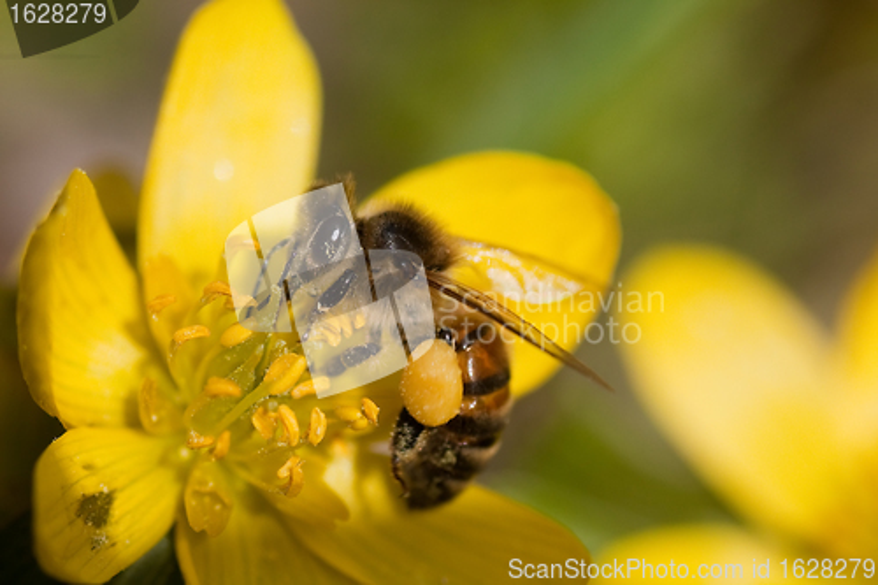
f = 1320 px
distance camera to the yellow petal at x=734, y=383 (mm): 66
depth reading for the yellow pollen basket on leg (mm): 45
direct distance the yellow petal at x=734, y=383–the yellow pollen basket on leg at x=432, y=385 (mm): 25
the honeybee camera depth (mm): 46
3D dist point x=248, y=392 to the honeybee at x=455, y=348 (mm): 8
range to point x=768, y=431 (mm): 65
